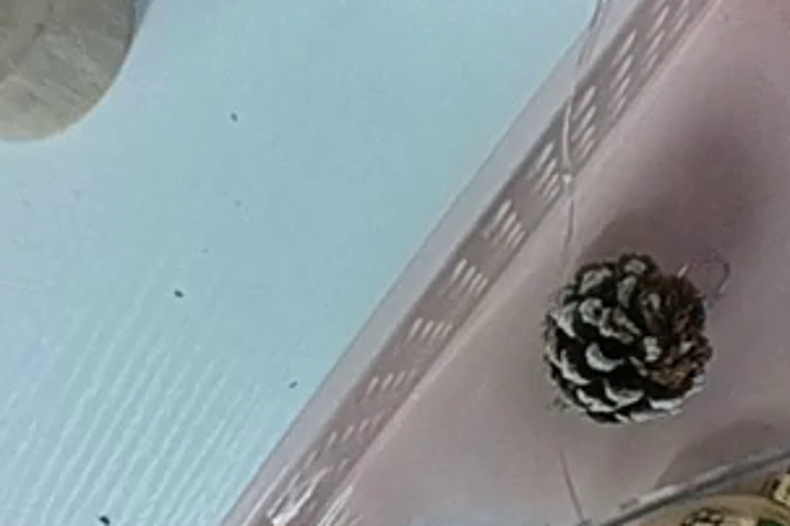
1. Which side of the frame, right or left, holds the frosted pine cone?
Right.
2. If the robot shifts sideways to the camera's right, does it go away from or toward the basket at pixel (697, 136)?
Toward.
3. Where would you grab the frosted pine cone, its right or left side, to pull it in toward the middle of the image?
Left.
